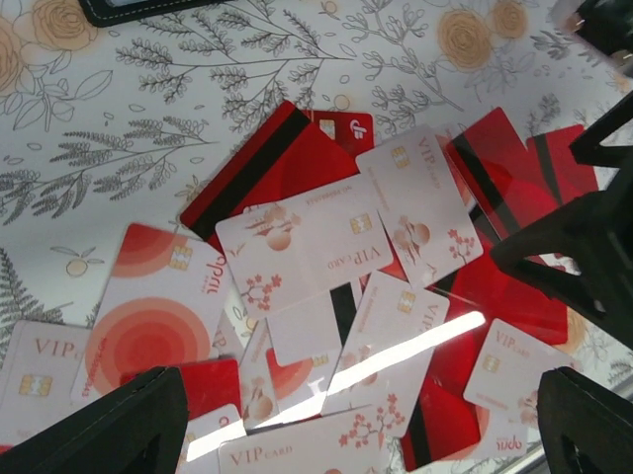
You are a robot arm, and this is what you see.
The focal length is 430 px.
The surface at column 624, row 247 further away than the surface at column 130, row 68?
nope
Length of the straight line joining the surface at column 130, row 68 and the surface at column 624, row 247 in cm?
22.8
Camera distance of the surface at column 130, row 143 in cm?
21.7
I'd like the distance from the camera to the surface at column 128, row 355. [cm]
21.2
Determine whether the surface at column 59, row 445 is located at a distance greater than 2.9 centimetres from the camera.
yep
